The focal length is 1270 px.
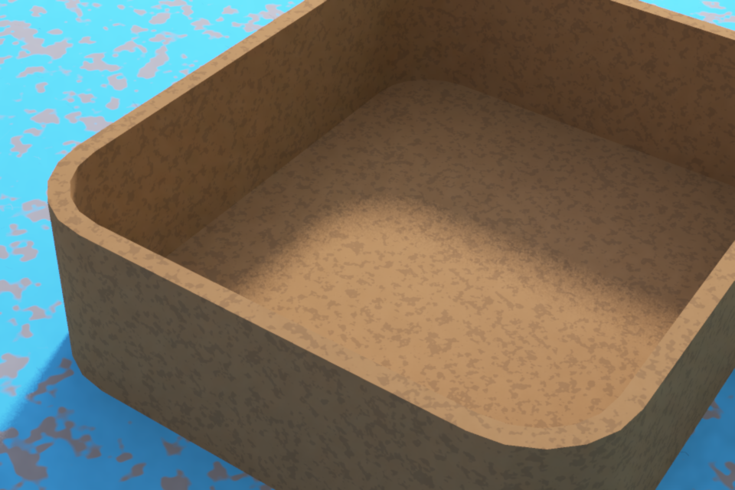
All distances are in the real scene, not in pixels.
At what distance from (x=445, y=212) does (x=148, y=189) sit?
0.409ft

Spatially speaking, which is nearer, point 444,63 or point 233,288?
point 233,288

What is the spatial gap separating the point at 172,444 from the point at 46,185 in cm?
15.8

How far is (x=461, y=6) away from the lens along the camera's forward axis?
0.569m

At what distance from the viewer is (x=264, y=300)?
18.54 inches

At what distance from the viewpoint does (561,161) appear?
1.794ft

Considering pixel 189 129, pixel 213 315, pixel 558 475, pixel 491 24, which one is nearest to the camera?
pixel 558 475

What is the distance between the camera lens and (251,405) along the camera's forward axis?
387 millimetres

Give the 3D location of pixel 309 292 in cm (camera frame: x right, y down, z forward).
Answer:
(-2.2, 1.8, 47.5)

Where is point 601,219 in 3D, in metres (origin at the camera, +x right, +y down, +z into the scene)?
(0.095, -0.010, 0.516)

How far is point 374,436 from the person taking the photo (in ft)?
1.178

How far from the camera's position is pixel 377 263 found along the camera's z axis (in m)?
0.490

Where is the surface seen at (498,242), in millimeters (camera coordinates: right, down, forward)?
(52, -1, 502)

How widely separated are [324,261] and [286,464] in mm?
115

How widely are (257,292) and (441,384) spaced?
0.081 meters

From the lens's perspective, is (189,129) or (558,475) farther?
(189,129)

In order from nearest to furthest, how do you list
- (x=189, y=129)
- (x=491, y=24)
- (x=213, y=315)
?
(x=213, y=315) → (x=189, y=129) → (x=491, y=24)

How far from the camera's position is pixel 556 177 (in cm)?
53.8

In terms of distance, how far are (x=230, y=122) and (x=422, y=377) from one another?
12.8 centimetres

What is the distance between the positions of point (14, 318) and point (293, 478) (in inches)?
5.31

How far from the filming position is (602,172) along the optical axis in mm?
541

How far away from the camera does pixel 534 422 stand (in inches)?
16.81

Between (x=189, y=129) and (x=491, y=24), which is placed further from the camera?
(x=491, y=24)
